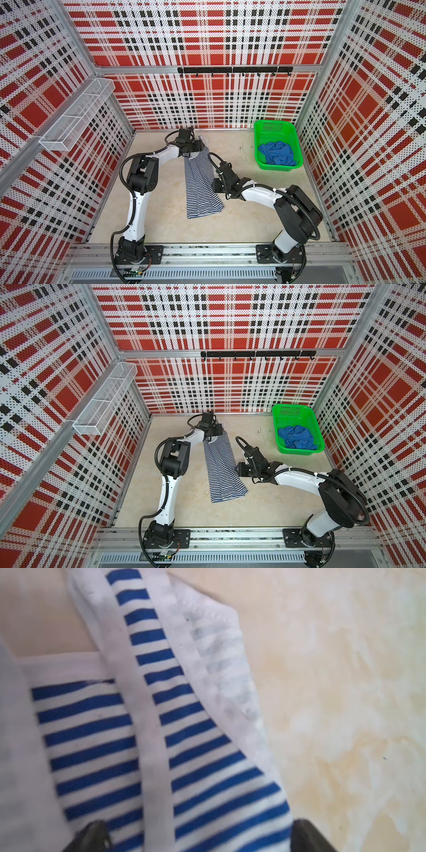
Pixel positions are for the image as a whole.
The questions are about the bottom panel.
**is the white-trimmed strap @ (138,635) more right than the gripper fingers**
No

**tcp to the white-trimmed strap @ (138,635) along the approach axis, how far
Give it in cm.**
7.3

